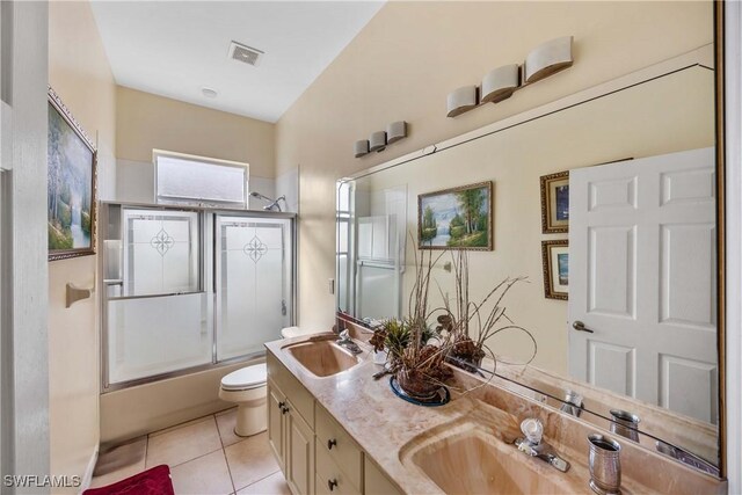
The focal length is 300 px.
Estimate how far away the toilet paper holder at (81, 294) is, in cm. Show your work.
Opposite edges: (65, 291), (94, 291)
Actual size ≈ 13.6 cm
Size in pixels = 94 - 65 = 29 px
Depth = focal length * actual size / size in pixels = 300 * 13.6 / 29 = 140.7 cm
